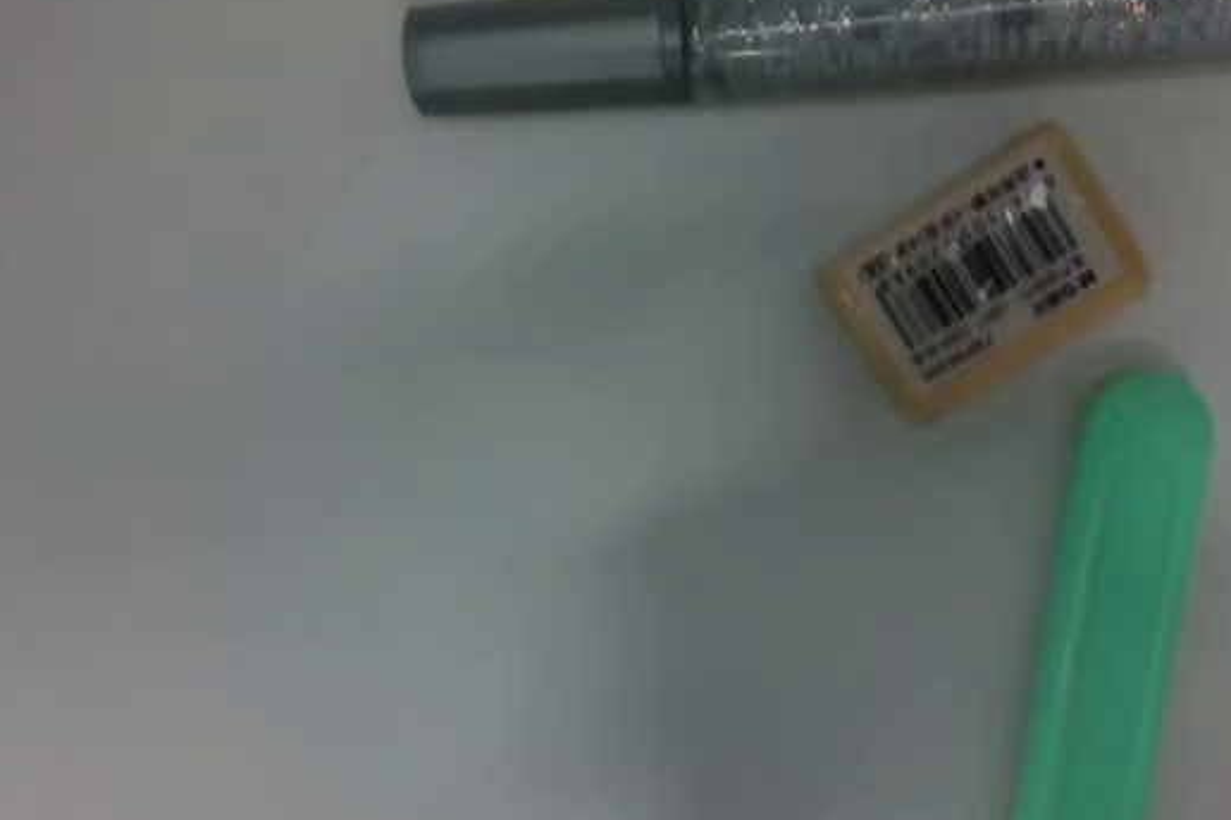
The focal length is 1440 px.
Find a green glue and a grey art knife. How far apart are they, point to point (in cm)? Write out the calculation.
Green glue: at (1103, 659), depth ≈ 17.3 cm
Grey art knife: at (912, 20), depth ≈ 16.1 cm
Difference across the image ≈ 7.7 cm
Depth difference = 17.3 − 16.1 = 1.2 cm
Total distance = √(difference across the image² + depth difference²) = √(7.7² + 1.2²) = 7.8 cm
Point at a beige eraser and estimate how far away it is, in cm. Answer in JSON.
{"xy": [984, 272], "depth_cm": 16.4}
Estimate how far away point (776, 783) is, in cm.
18.2
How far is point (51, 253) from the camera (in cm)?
17.9
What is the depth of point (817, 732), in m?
0.181
